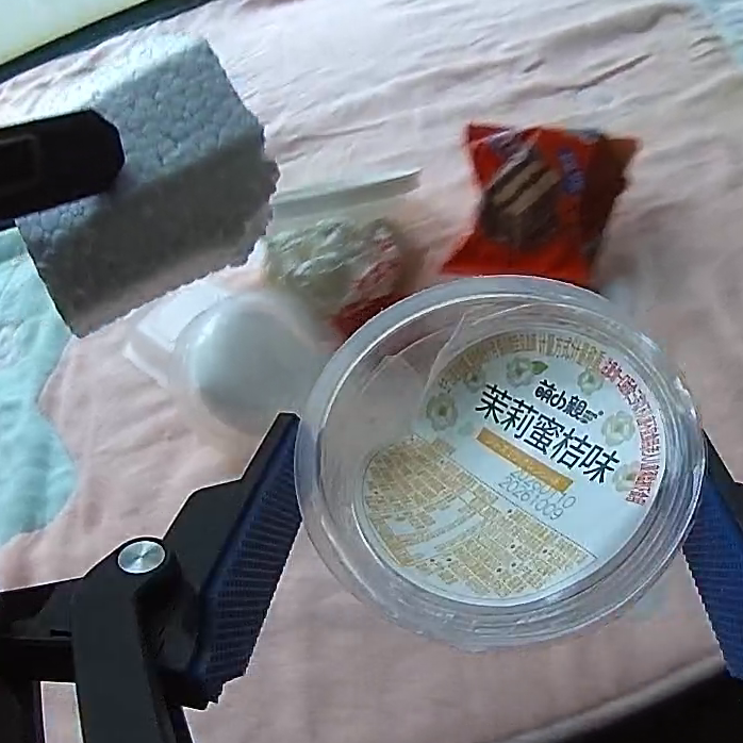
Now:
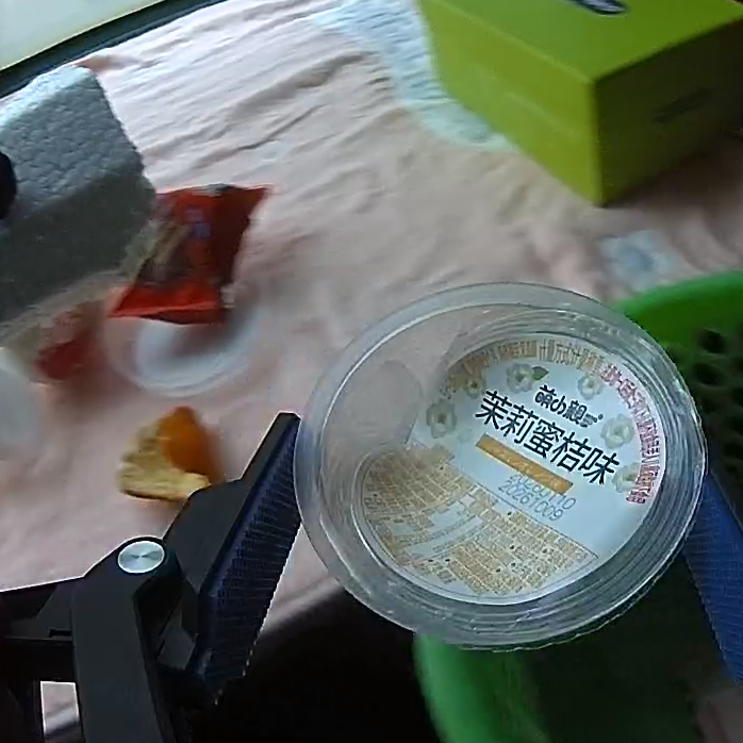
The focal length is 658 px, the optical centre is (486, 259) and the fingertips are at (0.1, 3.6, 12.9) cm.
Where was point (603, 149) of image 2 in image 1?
out of view
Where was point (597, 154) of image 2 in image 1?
out of view
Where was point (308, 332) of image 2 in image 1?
[694, 325]
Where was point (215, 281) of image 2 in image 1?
[588, 247]
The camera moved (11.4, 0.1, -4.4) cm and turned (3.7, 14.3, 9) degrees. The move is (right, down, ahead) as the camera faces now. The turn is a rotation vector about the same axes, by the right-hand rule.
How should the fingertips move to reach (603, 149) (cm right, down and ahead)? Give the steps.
Match in image 1: out of view, so can't triangulate
Estimated depth ~ 35.7 cm
Right of the camera = (x - centre x) * depth / focal length = (603 - 486) * 35.7 / 658 = 6.3 cm
Down from the camera = (y - centre y) * depth / focal length = (149 - 259) * 35.7 / 658 = -6.0 cm
Offset = (right, down, depth) - fingertips = (6.3, -6.0, 35.7) - (0.1, 3.6, 12.9) = (6.2, -9.6, 22.8) cm
If I closed now, would that point be between the fingertips? no
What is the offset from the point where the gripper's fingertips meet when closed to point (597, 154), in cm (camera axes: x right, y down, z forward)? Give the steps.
Match in image 1: out of view, so can't triangulate
Estimated depth ~ 35.8 cm
Right of the camera ~ 6.2 cm
Down from the camera ~ -5.8 cm
Offset = (right, down, depth) - fingertips = (6.2, -5.8, 35.8) - (0.1, 3.6, 12.9) = (6.1, -9.4, 22.9) cm
If I closed now, would that point be between the fingertips? no
